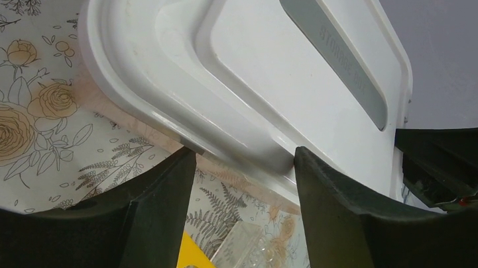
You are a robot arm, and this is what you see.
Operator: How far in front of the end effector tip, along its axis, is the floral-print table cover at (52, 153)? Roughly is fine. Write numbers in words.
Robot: Three centimetres
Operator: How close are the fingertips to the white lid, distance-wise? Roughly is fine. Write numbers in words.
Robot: Five centimetres
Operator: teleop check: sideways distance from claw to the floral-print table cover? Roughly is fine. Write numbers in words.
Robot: Left: fourteen centimetres
